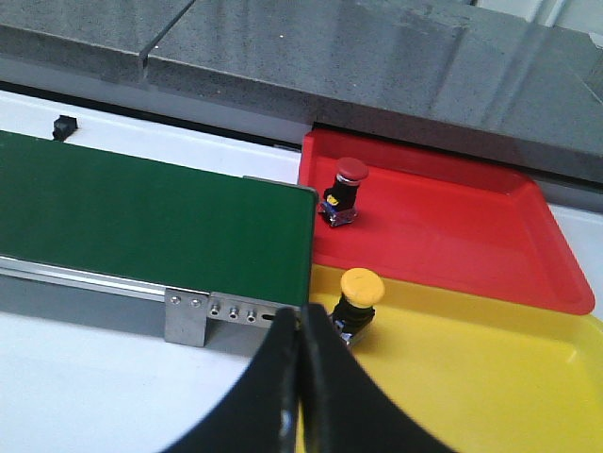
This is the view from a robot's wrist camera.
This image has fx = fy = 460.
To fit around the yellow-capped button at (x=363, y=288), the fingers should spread 3.6 cm.
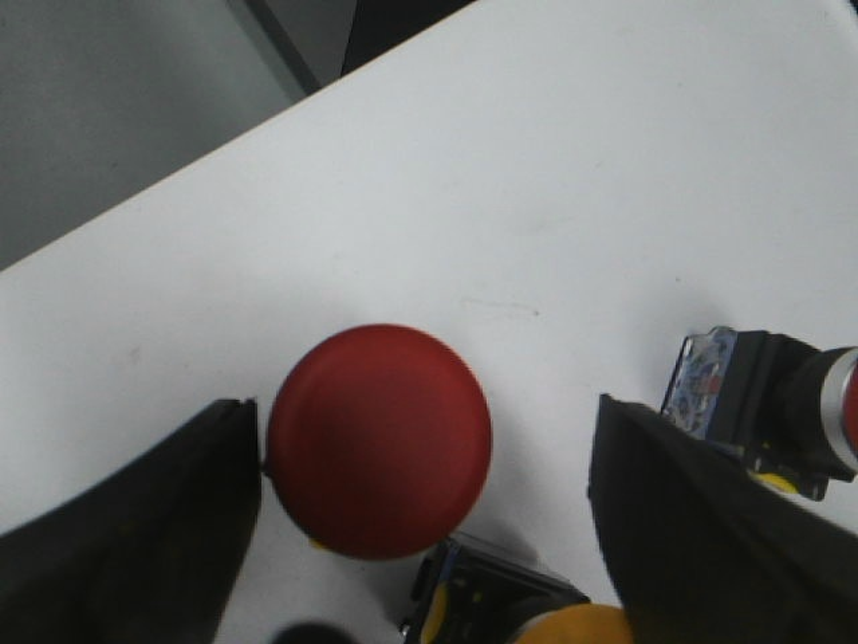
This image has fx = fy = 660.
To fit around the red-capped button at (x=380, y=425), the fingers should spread 3.7 cm.
